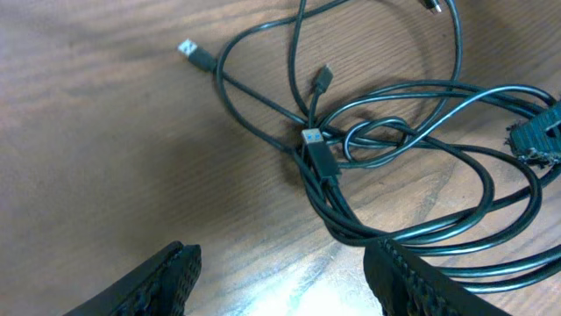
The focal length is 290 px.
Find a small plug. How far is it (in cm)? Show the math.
Pixel: (199, 57)
Edge pixels: (180, 44), (215, 68)
Size in pixels = √((215 − 180)² + (68 − 44)²) = 42 px
Physical size ≈ 3.4 cm
Distance from the camera = focal length × physical size / size in pixels = 290 × 3.4 / 42 = 23.5 cm
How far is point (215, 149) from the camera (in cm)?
20.9
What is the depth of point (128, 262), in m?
0.183
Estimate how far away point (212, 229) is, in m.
0.195
